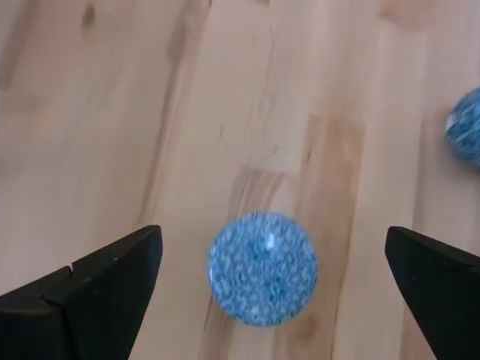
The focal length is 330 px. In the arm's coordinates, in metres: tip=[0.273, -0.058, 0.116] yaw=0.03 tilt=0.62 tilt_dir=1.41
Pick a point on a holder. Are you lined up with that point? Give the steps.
Holder: pixel (263, 269)
Spot straight below the gripper: (247, 251)
Offset right in the image ≈ 0.009 m
Offset up in the image ≈ -0.010 m
Image right, in the arm's axes = (cos(yaw), sin(yaw)) = (cos(0.03), sin(0.03)) = (1.000, 0.030)
Image up, in the arm's axes = (-sin(yaw), cos(yaw)) = (-0.030, 1.000)
Move = offset right · image right + offset up · image up = 0.009 · (1.000, 0.030) + (-0.010) · (-0.030, 1.000) = (0.009, -0.010) m
New position = tip + move = (0.273, -0.058) + (0.009, -0.010) = (0.282, -0.068) m
Distance to move = √(0.009² + (-0.010)²) = 0.013 m
Lined up (within 0.02 m)? 0.013 < 0.02, so yes
